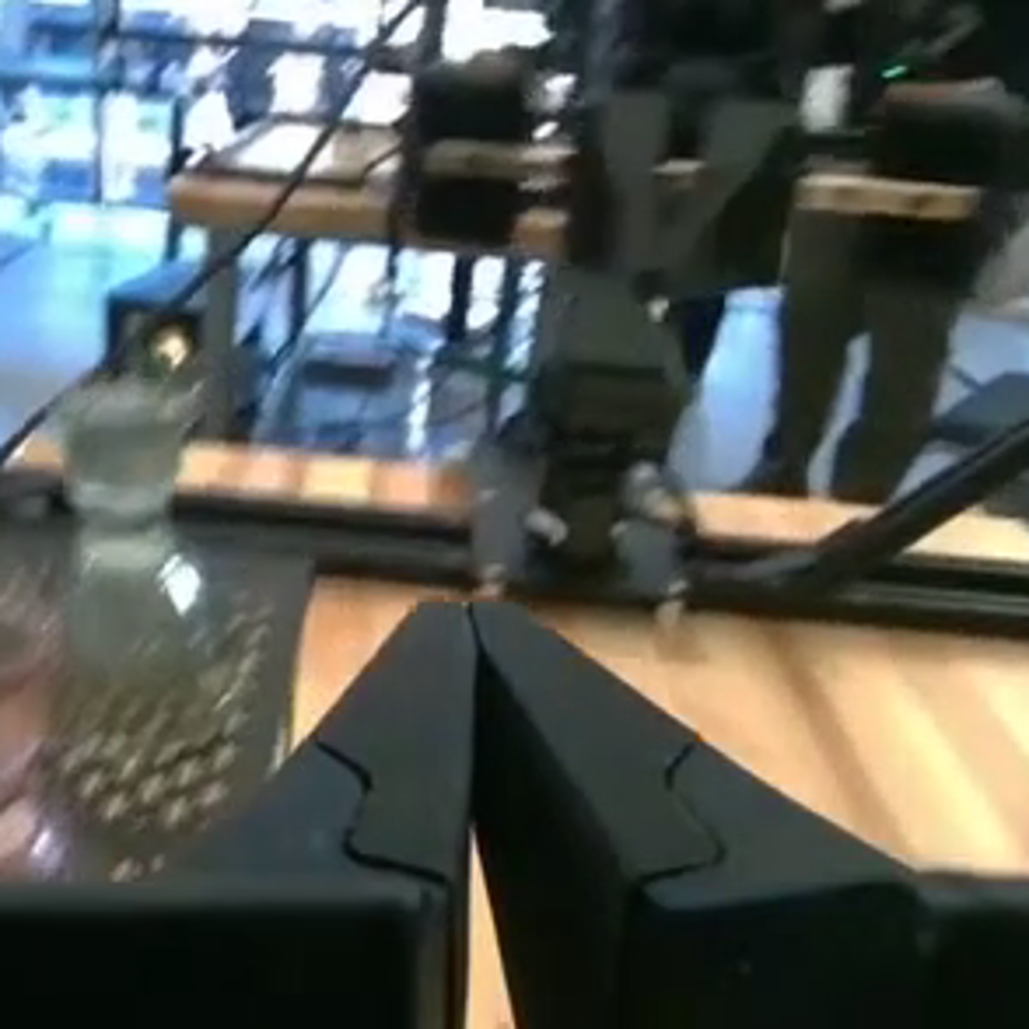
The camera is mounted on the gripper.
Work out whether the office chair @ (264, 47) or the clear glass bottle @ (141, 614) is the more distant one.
office chair
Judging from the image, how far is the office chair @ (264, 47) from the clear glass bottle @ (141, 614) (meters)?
4.130
